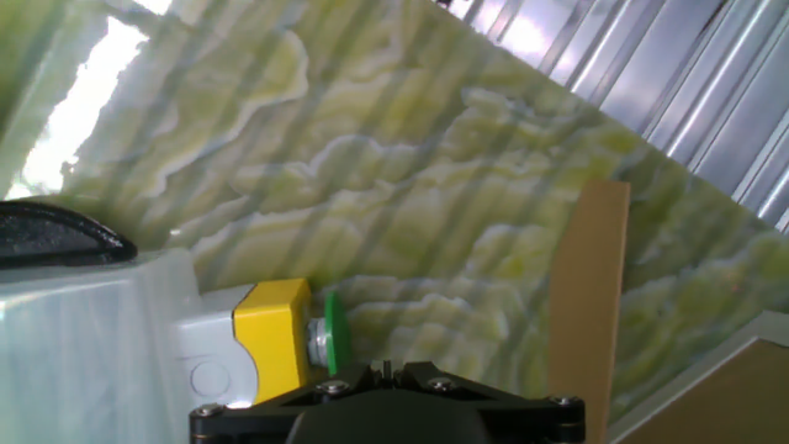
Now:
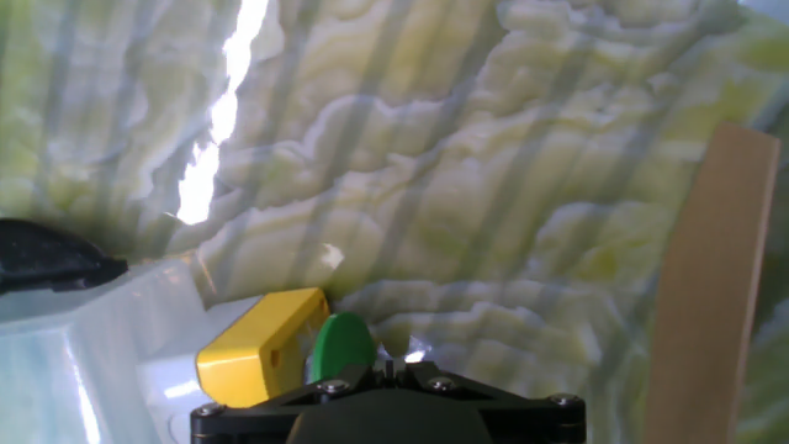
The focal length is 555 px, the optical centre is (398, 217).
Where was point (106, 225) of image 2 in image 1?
[109, 218]
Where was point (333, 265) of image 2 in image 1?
[318, 261]
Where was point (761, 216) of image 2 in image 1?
[620, 224]
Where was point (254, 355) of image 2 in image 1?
[287, 309]
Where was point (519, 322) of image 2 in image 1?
[455, 309]
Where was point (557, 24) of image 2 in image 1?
[498, 106]
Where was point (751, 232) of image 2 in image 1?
[615, 234]
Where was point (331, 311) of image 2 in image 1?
[313, 299]
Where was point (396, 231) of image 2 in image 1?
[372, 237]
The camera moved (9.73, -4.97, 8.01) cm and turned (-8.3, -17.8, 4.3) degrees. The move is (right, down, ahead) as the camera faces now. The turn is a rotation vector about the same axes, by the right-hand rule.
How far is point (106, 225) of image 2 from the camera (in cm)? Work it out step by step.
In image 1: (109, 218)
Lens distortion: small
With the camera's turn undone = (109, 218) rotated by (8.3, 17.8, -4.3) degrees = (300, 154)
Parallax in x = 300 - 106 = 194 px
Pixels from centre = 300 - 398 = -98 px
Depth = (focal length × move right - pixels from centre × move ahead) / parallax = (555 × 9.73 - (-98) × 8.01) / 194 = (5400.15 - (-784.98)) / 194 = 6185.13 / 194 = 31.9 cm
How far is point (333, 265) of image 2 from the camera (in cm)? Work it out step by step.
In image 1: (318, 261)
Lens distortion: small
With the camera's turn undone = (318, 261) rotated by (8.3, 17.8, -4.3) degrees = (492, 179)
Parallax in x = 492 - 333 = 159 px
Pixels from centre = 492 - 398 = 94 px
Depth = (focal length × move right - pixels from centre × move ahead) / parallax = (555 × 9.73 - 94 × 8.01) / 159 = (5400.15 - 752.94) / 159 = 4647.21 / 159 = 29.2 cm
